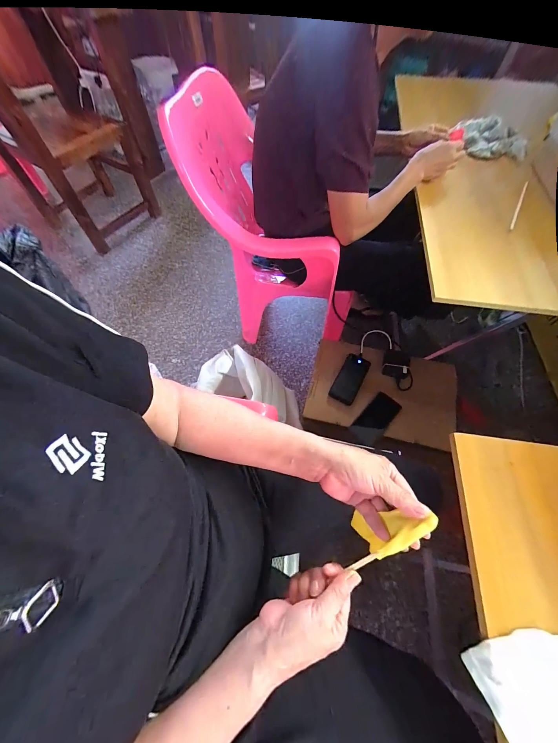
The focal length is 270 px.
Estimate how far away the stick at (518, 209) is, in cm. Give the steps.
Opposite edges: (527, 181), (510, 231)
Real span parallel to the image plane: about 12.5 cm
Span in pixels = sqrt((527 - 510)^2 + (231 - 181)^2) = 53 px
Depth = focal length * real span / span in pixels = 270 * 12.5 / 53 = 63.7 cm
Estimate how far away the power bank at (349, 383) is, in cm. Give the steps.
Opposite edges: (361, 355), (337, 402)
Real span parallel to the image plane: about 15.5 cm
Span in pixels = sqrt((361 - 337)^2 + (402 - 355)^2) = 53 px
Depth = focal length * real span / span in pixels = 270 * 15.5 / 53 = 79.0 cm
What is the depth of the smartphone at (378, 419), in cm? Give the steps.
Opposite edges: (393, 399), (357, 442)
Real span parallel to the image plane: about 15.5 cm
Span in pixels = sqrt((393 - 357)^2 + (442 - 399)^2) = 56 px
Depth = focal length * real span / span in pixels = 270 * 15.5 / 56 = 74.7 cm
